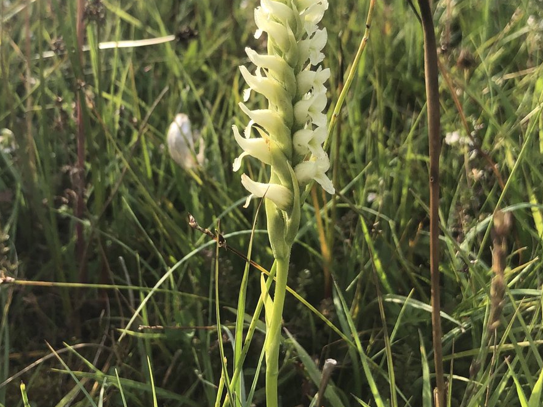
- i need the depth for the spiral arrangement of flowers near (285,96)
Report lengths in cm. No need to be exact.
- 14 centimeters
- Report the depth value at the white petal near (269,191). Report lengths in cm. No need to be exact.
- 14 centimeters
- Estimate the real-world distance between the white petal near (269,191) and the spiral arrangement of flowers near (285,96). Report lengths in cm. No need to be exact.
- 2 centimeters
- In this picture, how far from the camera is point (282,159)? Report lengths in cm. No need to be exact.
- 14 centimeters
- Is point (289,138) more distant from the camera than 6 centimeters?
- Yes
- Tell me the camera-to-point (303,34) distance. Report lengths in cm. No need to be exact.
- 14 centimeters
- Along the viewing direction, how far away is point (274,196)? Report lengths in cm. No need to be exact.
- 14 centimeters
